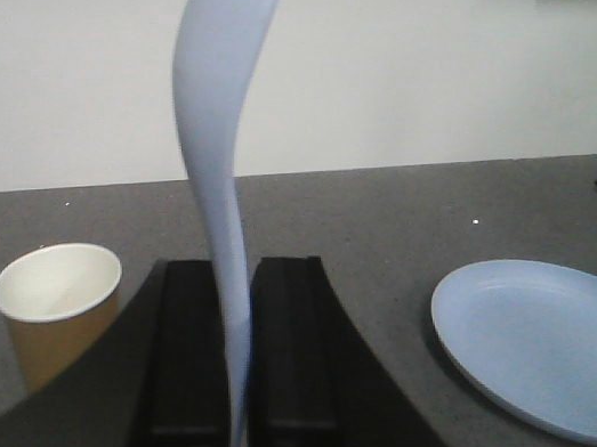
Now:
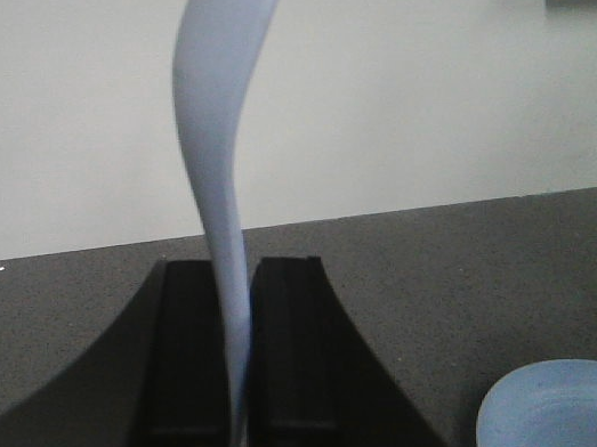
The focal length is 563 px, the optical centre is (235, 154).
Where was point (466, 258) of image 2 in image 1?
[455, 201]
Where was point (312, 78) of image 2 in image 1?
[331, 48]
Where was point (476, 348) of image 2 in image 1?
[449, 258]
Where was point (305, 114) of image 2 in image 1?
[324, 78]
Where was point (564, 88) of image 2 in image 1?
[553, 64]
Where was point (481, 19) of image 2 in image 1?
[477, 2]
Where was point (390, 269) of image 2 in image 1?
[389, 206]
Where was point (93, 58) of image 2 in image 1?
[155, 26]
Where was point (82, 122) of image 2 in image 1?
[144, 77]
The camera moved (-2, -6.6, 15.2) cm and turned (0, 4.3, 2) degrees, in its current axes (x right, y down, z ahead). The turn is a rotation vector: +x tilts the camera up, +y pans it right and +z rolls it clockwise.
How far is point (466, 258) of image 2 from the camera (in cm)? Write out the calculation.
In image 1: (455, 201)
Lens distortion: small
Without the rotation = (455, 201) rotated by (0, -4.3, -2) degrees = (409, 193)
Parallax in y = 193 - 258 = -65 px
Pixels from centre = 193 - 154 = 39 px
Depth = (focal length × move down - pixels from centre × move ahead) / parallax = (563 × (-6.6) - 39 × 15.2) / (-65) = (-3715.8 - 592.8) / (-65) = -4308.6 / (-65) = 66.3 cm
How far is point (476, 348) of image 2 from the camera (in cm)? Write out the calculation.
In image 1: (449, 258)
Lens distortion: small
Without the rotation = (449, 258) rotated by (0, -4.3, -2) degrees = (405, 249)
Parallax in y = 249 - 348 = -99 px
Pixels from centre = 249 - 154 = 95 px
Depth = (focal length × move down - pixels from centre × move ahead) / parallax = (563 × (-6.6) - 95 × 15.2) / (-99) = (-3715.8 - 1444) / (-99) = -5159.8 / (-99) = 52.1 cm
